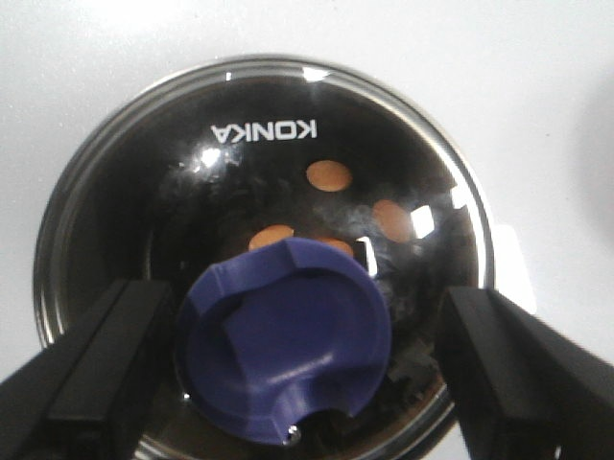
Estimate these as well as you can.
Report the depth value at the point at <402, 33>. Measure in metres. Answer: 0.270 m
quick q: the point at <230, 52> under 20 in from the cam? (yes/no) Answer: Yes
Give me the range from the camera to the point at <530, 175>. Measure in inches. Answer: 11.0 in
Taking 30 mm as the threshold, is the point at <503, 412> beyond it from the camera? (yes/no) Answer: Yes
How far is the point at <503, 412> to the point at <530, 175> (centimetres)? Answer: 23.9 cm
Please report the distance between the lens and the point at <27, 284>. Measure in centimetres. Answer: 26.5 cm
